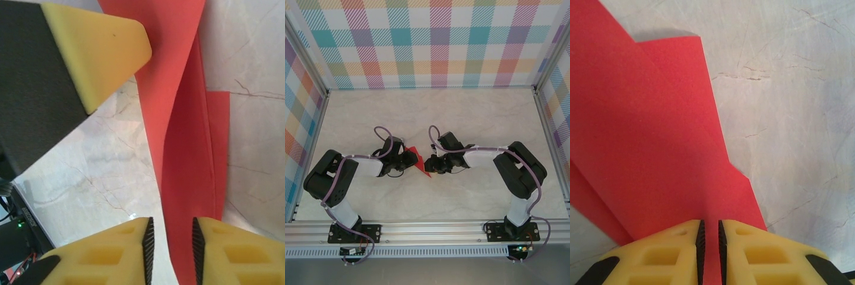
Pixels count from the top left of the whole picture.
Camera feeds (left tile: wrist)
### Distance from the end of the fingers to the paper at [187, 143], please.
35 mm

